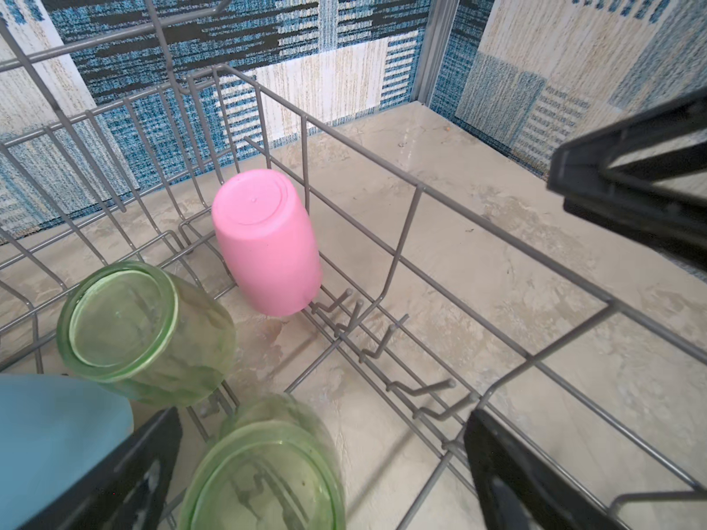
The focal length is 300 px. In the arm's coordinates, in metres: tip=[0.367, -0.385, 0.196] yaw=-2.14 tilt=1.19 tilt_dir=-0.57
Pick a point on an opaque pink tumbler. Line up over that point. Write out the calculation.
Opaque pink tumbler: pixel (262, 223)
Spot straight below the gripper: (316, 450)
Offset right in the picture ≈ -0.035 m
Offset up in the picture ≈ 0.115 m
Picture right, in the arm's axes = (cos(yaw), sin(yaw)) = (cos(-2.14), sin(-2.14)) = (-0.539, -0.842)
Picture up, in the arm's axes = (-sin(yaw), cos(yaw)) = (0.842, -0.539)
Move = offset right · picture right + offset up · picture up = -0.035 · (-0.539, -0.842) + 0.115 · (0.842, -0.539) = (0.116, -0.033) m
New position = tip + move = (0.367, -0.385) + (0.116, -0.033) = (0.483, -0.418) m
Length of the move = √(0.116² + (-0.033)²) = 0.121 m
Lined up to begin with (within 0.02 m)? 0.121 ≥ 0.02, so no
